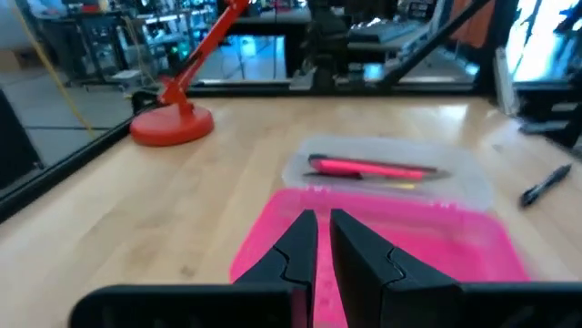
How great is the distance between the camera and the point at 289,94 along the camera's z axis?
0.735 m

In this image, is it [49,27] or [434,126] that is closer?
[434,126]

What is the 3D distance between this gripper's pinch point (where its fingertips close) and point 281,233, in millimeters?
215

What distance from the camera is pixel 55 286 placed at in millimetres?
269

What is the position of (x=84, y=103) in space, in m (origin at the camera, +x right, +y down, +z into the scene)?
(-2.396, -0.727, 3.335)

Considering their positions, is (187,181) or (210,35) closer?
(187,181)

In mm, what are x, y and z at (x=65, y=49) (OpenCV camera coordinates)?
(-2770, -1427, 3543)

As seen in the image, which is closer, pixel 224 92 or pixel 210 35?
pixel 210 35

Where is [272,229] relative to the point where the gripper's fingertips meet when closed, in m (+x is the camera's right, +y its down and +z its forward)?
(-0.032, 0.046, 0.202)

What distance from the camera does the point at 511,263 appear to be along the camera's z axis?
0.247 meters

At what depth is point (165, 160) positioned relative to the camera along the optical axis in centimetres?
47.0

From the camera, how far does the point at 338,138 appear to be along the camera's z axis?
17.71 inches

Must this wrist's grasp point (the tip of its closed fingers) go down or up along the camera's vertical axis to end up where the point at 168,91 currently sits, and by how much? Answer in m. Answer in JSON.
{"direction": "up", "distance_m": 0.156}

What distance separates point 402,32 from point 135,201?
112.0 cm

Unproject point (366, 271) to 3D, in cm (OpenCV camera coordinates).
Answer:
(1.7, 2.4, 6.8)

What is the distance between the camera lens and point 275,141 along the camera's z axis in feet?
1.687

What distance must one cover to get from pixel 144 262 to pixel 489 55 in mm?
764

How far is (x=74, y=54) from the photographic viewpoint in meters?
3.595

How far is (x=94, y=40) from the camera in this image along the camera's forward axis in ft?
11.692

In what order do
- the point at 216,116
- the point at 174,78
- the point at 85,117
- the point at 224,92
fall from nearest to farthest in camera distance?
the point at 174,78, the point at 216,116, the point at 224,92, the point at 85,117

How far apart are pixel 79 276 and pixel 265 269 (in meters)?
0.304

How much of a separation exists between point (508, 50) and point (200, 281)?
751 millimetres

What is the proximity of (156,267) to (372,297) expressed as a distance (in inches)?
10.82

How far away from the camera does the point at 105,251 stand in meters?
0.305

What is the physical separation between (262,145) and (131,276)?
287mm

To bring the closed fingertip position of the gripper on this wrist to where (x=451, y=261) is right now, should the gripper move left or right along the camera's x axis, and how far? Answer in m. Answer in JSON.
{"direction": "right", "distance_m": 0.135}

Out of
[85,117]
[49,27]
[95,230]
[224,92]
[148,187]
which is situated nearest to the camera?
[95,230]
